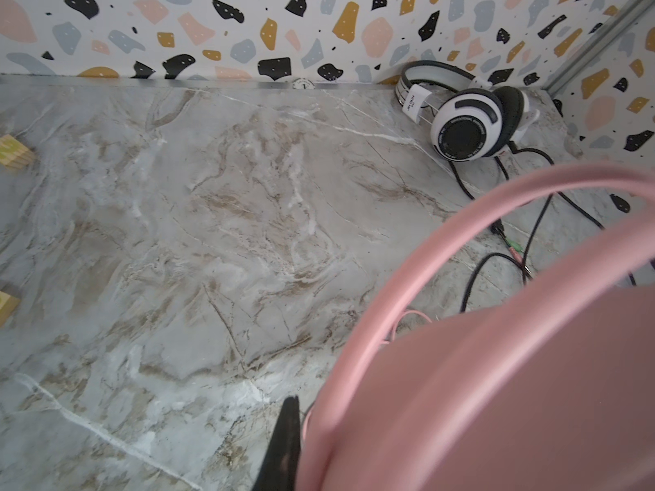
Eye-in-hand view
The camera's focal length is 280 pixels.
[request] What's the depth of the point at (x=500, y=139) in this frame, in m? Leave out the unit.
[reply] 0.457
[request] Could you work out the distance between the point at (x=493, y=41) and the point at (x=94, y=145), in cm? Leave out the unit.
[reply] 69.3
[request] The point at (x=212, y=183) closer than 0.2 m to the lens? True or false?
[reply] false
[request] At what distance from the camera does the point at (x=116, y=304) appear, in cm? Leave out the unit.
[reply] 28.2
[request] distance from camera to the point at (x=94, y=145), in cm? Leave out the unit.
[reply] 33.9
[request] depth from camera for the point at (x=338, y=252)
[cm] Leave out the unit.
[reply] 37.7
